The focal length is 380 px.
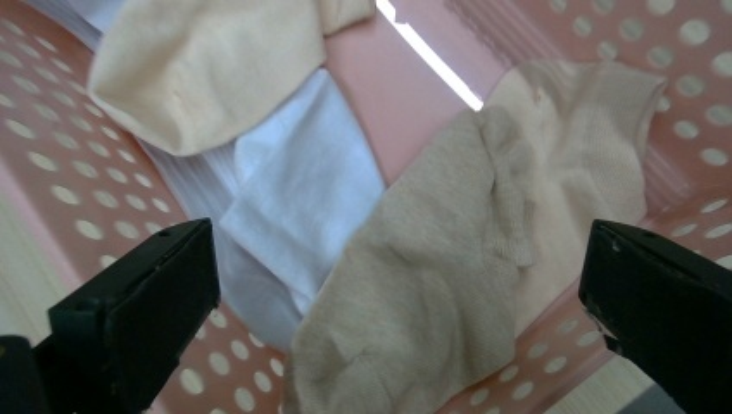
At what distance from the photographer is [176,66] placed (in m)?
0.174

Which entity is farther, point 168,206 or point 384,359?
point 168,206

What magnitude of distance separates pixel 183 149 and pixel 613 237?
0.528ft

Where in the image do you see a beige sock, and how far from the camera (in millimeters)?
(449, 259), 147 millimeters

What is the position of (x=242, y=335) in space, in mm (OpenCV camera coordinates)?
(-50, 53, 154)

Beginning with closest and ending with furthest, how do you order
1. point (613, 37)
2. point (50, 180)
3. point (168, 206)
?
point (50, 180) < point (613, 37) < point (168, 206)

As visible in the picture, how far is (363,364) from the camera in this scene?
0.145 metres

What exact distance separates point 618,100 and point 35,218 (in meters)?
0.210

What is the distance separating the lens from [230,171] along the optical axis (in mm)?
185

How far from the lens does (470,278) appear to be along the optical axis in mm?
144

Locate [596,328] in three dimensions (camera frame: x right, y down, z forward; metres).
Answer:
(0.083, 0.044, 0.134)

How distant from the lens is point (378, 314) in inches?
6.37

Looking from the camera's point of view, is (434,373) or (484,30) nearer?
(434,373)

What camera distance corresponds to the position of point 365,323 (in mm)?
161

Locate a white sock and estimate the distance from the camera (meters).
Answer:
[302,207], 0.165 meters

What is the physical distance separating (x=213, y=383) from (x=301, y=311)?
0.049 metres

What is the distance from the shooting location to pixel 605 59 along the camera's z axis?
159 mm

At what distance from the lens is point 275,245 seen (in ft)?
0.506

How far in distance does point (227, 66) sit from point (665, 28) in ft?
0.574

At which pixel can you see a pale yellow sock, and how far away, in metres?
(199,69), 0.173 metres
